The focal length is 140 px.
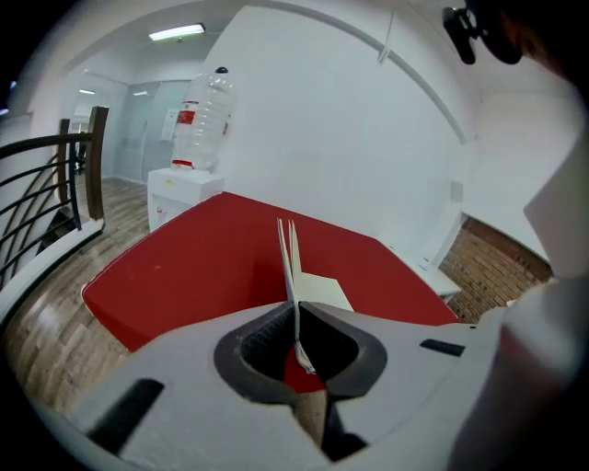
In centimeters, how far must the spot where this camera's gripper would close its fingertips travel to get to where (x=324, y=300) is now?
21.2

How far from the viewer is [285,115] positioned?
0.630 meters

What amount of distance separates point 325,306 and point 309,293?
211 millimetres

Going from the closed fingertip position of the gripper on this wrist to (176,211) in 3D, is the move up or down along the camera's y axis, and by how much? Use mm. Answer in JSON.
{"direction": "up", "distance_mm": 161}

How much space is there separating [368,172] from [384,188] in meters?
0.179

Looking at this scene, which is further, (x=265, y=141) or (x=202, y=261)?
(x=265, y=141)

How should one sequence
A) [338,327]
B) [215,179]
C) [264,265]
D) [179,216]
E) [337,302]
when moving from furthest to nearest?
[215,179] > [179,216] > [264,265] > [337,302] > [338,327]

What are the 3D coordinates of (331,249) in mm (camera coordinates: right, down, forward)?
(156, 65, 575)

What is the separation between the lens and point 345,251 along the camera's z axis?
1.989 ft

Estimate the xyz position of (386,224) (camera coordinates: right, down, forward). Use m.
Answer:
(0.741, -0.084, 1.000)

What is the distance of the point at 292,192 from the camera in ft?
2.731

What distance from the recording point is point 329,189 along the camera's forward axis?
2.776 ft

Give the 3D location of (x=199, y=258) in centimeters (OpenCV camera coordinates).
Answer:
(-21.9, 5.4, 27.9)

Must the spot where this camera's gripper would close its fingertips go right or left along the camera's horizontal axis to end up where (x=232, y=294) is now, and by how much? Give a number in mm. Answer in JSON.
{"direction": "left", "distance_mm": 125}

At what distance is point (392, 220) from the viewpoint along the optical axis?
38.94 inches

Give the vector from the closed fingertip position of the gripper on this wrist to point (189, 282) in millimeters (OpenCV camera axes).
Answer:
(-206, 37, 106)

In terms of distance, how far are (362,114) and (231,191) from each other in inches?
37.23

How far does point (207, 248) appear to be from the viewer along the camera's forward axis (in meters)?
0.316

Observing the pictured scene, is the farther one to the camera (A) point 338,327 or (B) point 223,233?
(B) point 223,233

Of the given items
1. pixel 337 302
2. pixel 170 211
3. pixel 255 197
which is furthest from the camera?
pixel 255 197

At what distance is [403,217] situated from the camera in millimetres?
991

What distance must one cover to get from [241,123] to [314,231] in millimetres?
722

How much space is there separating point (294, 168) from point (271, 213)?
12.15 inches

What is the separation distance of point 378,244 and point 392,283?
535 mm

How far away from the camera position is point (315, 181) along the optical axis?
81.5cm

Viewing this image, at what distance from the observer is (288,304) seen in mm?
98
